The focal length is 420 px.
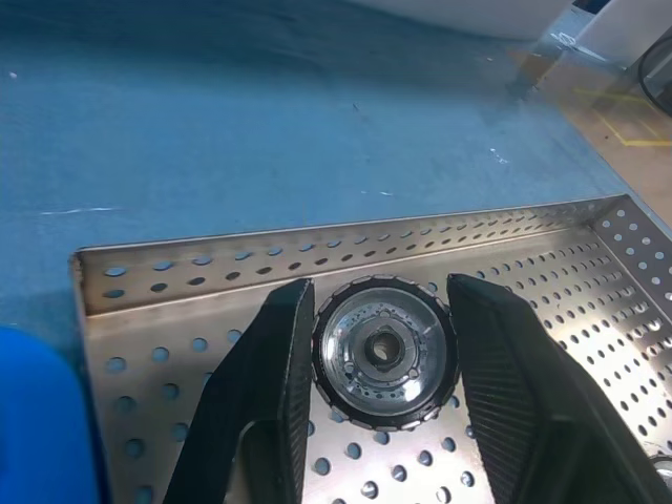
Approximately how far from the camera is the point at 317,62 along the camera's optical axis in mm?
324

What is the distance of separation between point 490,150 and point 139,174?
0.956 ft

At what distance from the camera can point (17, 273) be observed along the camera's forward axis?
14.2 centimetres

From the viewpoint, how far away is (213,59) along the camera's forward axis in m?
0.269

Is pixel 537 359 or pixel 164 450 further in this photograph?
pixel 164 450

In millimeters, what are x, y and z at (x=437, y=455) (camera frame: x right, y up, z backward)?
(43, -85, -170)

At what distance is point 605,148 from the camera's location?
1.630ft

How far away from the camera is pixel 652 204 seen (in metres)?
0.448

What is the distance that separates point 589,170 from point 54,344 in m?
0.488

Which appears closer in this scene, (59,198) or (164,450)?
(164,450)

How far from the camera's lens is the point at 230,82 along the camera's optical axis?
0.261 m

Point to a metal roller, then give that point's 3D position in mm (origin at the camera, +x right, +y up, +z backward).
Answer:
(384, 352), at (12, -24, -99)

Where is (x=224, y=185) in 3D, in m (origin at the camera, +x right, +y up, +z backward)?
(-0.056, 0.034, -0.205)

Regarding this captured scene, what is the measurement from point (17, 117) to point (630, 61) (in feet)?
3.418

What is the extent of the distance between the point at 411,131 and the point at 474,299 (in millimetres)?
253

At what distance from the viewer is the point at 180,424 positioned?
14.0 centimetres

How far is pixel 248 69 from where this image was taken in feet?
0.910

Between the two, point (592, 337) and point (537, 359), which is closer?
point (537, 359)
